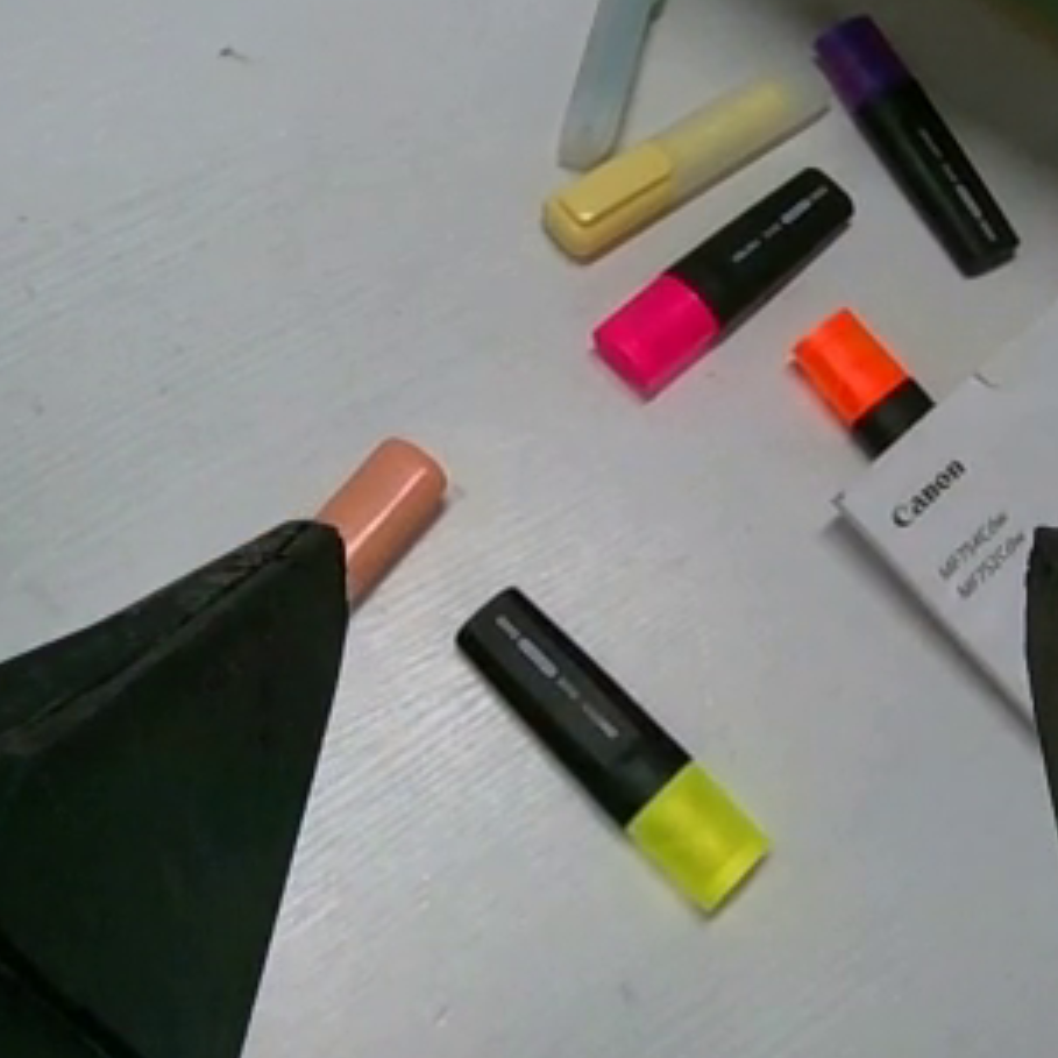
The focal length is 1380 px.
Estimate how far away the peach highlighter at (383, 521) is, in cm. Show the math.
Actual size ≈ 2.6 cm
Opposite edges: (344, 485), (411, 546)
Size in pixels = sqrt((411 - 344)^2 + (546 - 485)^2) = 91 px
Depth = focal length * actual size / size in pixels = 1380 * 2.6 / 91 = 39.4 cm
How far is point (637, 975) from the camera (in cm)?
36.9
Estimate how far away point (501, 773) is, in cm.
38.5
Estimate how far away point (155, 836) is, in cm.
10.2
